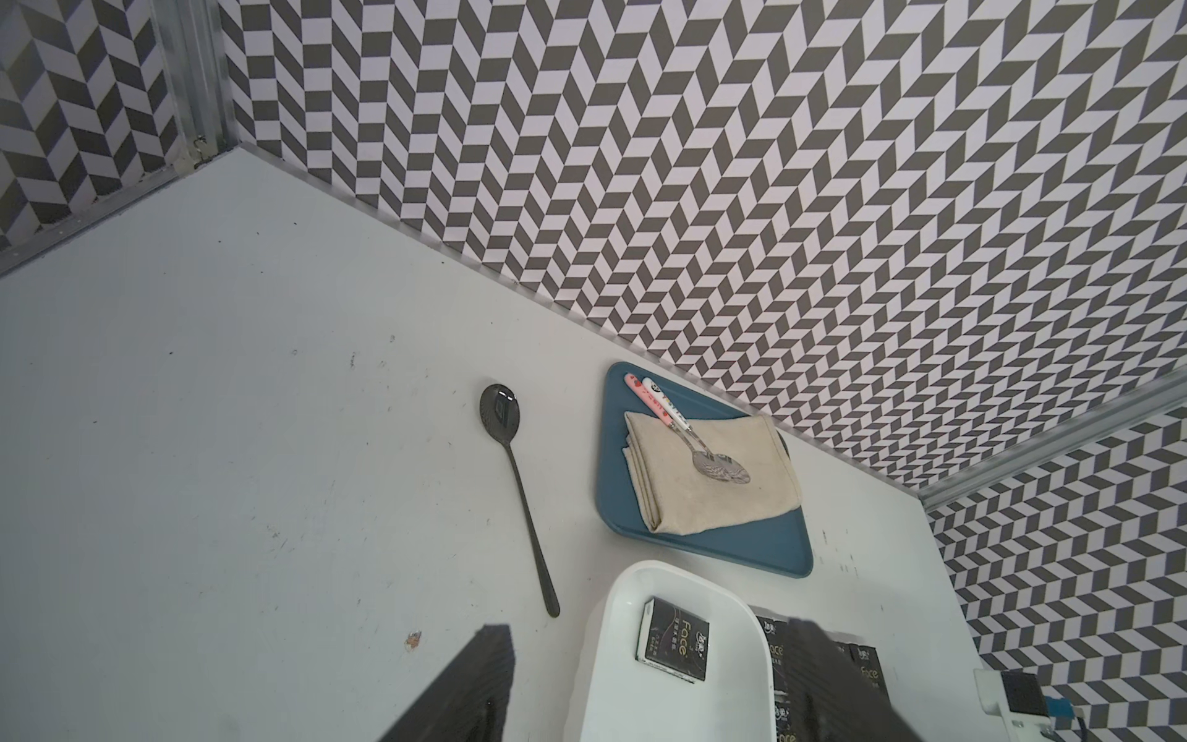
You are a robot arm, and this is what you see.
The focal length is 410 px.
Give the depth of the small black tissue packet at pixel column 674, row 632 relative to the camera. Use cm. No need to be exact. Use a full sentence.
Seen from the camera, the small black tissue packet at pixel column 674, row 632 lies at a depth of 37 cm.

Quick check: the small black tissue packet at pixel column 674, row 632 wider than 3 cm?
yes

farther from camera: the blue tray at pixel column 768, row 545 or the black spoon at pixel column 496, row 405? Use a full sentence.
Of the blue tray at pixel column 768, row 545 and the black spoon at pixel column 496, row 405, the more remote from the camera is the blue tray.

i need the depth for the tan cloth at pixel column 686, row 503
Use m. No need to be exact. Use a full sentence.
The distance between the lens and the tan cloth at pixel column 686, row 503 is 0.47 m.

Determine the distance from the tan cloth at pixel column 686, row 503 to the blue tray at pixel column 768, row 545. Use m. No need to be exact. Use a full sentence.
The tan cloth at pixel column 686, row 503 and the blue tray at pixel column 768, row 545 sit about 0.14 m from each other.

